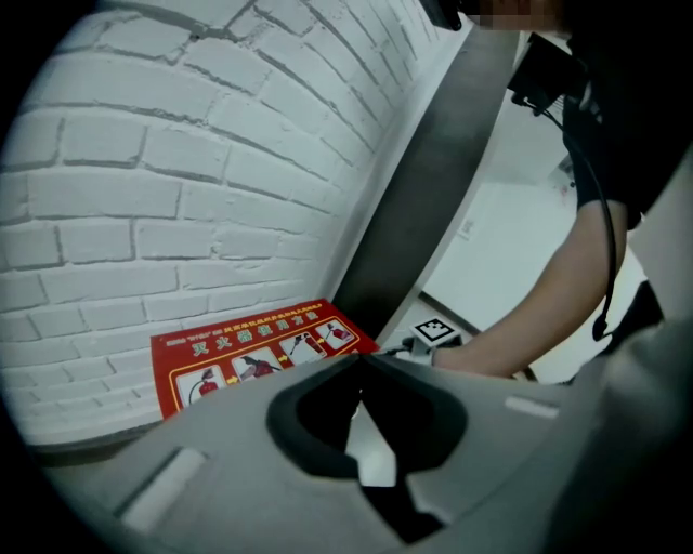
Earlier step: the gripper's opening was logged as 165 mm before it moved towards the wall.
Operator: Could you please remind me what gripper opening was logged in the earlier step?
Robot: 165 mm
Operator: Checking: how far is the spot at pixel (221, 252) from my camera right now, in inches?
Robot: about 9.2 inches
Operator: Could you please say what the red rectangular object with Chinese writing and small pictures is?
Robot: It is a sign showing how to use a fire extinguisher.
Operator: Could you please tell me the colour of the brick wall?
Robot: The brick wall is white.
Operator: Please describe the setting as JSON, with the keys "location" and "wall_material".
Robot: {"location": "indoors", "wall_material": "brick"}
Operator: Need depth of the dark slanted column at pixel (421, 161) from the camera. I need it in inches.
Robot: about 14.6 inches
